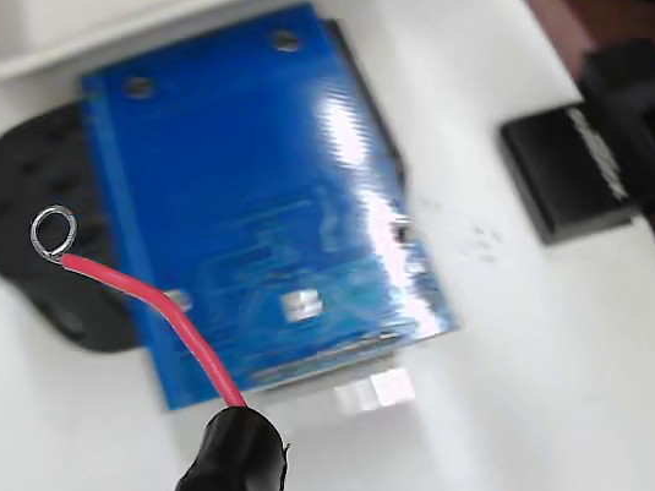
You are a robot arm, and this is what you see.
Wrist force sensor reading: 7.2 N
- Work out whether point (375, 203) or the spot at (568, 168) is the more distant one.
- The spot at (568, 168).
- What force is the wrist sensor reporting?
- 7.2 N
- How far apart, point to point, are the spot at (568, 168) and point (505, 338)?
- Approx. 6.8 centimeters.
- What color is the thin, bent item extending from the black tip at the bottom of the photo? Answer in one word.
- Red
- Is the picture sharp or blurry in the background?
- Blurry
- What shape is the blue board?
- Roughly rectangular
